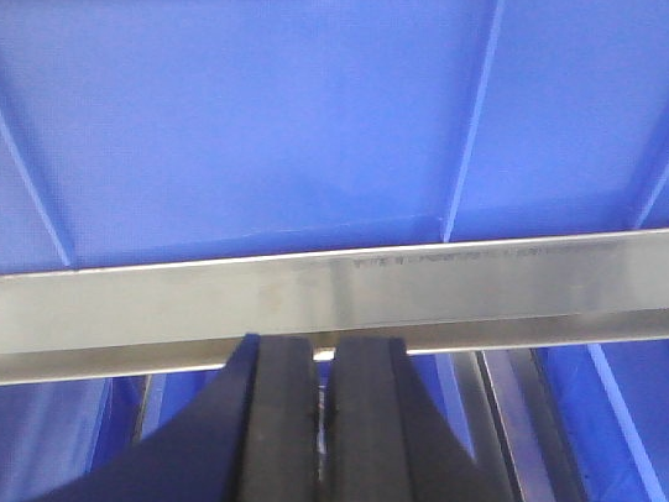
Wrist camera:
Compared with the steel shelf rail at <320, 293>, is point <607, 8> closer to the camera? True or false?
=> true
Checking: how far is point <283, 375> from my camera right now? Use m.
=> 0.098 meters or so.
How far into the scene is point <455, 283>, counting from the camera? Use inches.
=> 12.1 inches.
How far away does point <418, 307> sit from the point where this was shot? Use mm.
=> Estimated at 309 millimeters.
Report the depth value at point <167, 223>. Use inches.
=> Somewhere near 11.5 inches.
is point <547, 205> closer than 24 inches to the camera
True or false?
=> true
